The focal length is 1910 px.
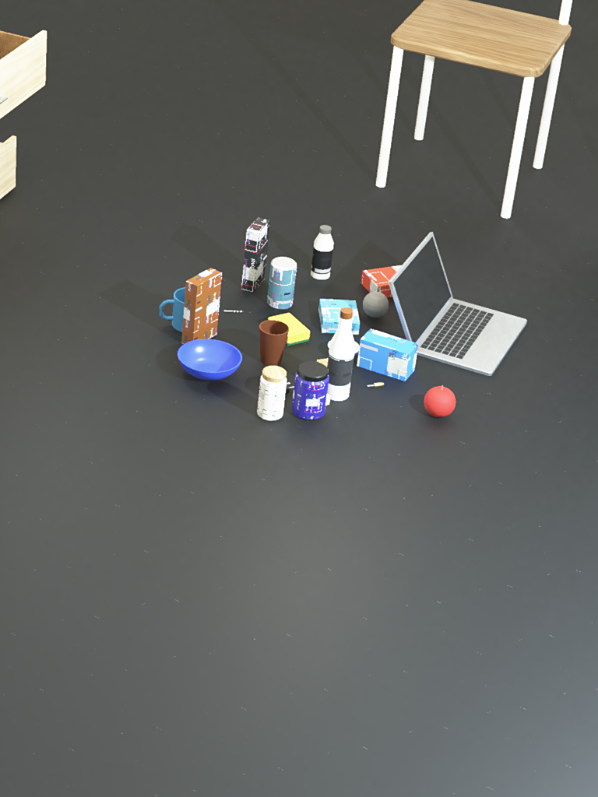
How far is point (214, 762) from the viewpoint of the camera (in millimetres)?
3462

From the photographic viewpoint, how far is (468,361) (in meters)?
4.74

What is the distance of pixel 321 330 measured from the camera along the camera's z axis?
4815 millimetres

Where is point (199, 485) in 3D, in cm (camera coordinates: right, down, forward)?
(-21.8, 19.1, 419.5)

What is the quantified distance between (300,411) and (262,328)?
293 millimetres

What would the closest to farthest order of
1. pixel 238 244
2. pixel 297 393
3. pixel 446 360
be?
pixel 297 393 → pixel 446 360 → pixel 238 244

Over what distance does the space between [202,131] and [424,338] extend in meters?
1.31

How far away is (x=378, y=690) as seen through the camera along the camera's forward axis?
3.67m

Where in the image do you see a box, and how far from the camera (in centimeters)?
(202, 306), 464.5 centimeters

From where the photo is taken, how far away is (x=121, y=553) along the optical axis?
395.9cm

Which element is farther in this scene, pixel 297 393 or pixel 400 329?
pixel 400 329

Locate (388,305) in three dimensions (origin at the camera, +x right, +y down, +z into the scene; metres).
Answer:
(0.228, -0.238, 4.883)

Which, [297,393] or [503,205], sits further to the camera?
[503,205]

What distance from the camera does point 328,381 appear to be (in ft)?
14.86

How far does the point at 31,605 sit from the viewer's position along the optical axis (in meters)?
3.79

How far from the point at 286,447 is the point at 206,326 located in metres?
0.49

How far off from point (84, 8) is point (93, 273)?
187.7cm

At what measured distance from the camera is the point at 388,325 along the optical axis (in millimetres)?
4875
